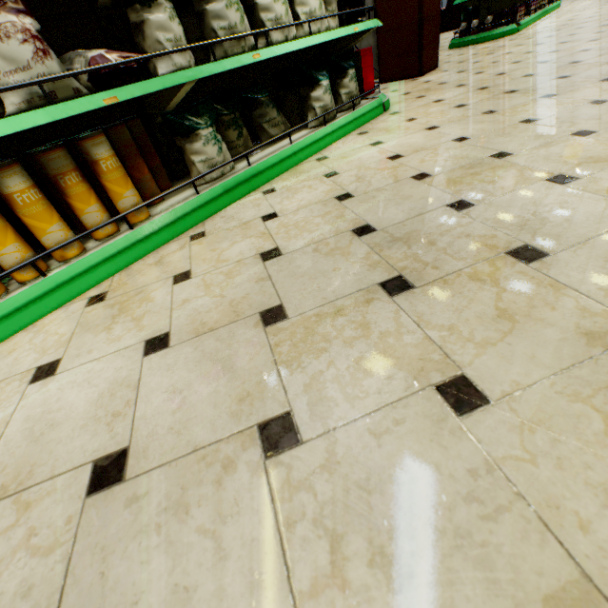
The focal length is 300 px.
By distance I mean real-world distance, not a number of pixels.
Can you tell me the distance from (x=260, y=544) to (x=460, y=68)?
18.5 ft

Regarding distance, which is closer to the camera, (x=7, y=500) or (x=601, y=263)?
(x=7, y=500)

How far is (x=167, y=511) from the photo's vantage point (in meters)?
0.66

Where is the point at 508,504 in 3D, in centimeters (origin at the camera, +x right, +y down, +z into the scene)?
(36, 35, 54)

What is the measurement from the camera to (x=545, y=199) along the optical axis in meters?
1.25

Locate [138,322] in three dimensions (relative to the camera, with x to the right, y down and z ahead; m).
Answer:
(-0.68, 0.07, 1.25)

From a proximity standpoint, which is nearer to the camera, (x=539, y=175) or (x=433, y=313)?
(x=433, y=313)

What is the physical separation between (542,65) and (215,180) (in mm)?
3696

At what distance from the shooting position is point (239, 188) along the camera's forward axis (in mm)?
2098

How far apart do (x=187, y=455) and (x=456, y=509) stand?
1.95 feet

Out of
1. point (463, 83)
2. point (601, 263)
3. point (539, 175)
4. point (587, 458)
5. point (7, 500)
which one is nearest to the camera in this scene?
point (587, 458)

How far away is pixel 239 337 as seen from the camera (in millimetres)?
1034

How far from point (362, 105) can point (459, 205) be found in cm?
220

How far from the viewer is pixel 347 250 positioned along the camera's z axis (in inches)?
51.0

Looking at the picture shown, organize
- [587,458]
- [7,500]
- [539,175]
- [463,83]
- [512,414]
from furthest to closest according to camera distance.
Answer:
1. [463,83]
2. [539,175]
3. [7,500]
4. [512,414]
5. [587,458]

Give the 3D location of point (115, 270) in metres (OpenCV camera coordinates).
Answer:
(-1.02, -0.18, 1.65)

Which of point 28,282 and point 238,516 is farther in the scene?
point 28,282

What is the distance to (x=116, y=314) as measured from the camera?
4.37 ft

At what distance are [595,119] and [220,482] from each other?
2.62 m

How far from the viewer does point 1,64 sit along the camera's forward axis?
122 cm

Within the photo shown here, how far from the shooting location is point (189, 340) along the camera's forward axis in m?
1.08

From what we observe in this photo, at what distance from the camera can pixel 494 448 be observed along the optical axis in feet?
2.00

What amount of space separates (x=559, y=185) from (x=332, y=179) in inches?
46.9
